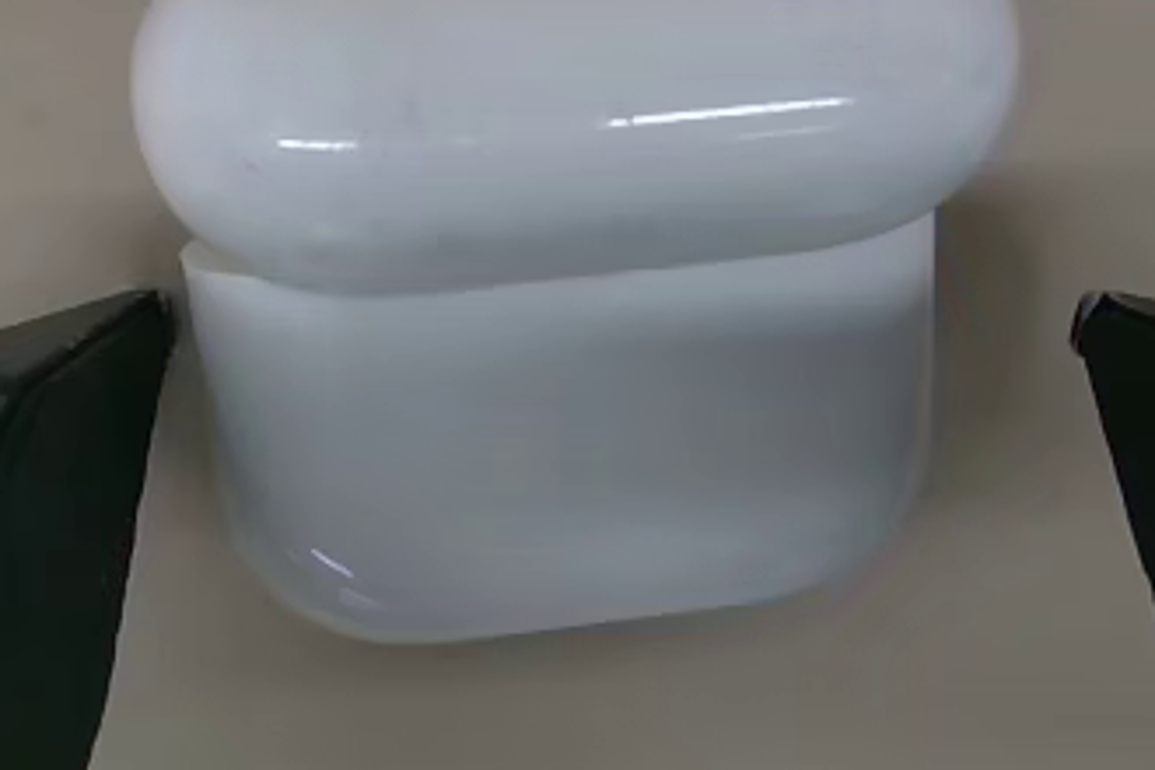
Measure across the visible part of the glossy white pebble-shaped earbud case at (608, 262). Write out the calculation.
Physical size ≈ 4.9 cm
Edge pixels: (190, 297), (933, 236)
Size in the image = √((933 − 190)² + (297 − 236)²) = 745 px
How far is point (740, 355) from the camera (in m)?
0.092
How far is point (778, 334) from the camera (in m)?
0.092
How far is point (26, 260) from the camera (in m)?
0.099
